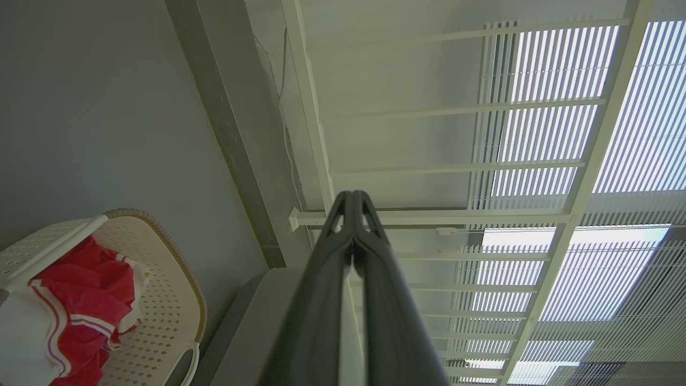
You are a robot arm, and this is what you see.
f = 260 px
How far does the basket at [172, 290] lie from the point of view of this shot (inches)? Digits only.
17.9
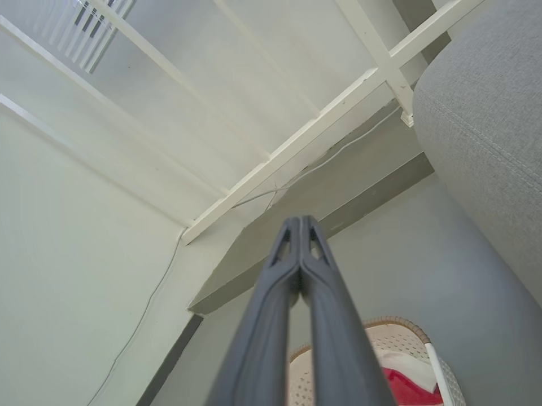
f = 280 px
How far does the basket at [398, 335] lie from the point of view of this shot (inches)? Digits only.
15.3
